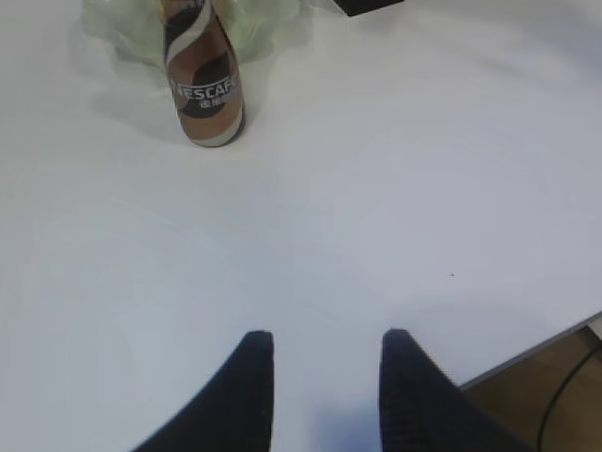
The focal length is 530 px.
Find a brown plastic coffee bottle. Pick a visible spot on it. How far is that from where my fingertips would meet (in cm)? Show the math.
Where the fingertips would meet: pixel (326, 369), depth ≈ 12.0 cm
Brown plastic coffee bottle: pixel (201, 63), depth ≈ 40.2 cm
Forward = object depth - fingertip depth = 40.2 - 12.0 = 28.2 cm
Right of the fingertips ≈ -8.9 cm
Down from the fingertips ≈ -15.7 cm
Distance = √(forward² + right² + down²) = √(28.2² + (-8.9)² + (-15.7)²) = 33.5 cm
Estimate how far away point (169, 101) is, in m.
0.507
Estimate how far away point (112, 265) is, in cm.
39.5
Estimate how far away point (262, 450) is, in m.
0.104
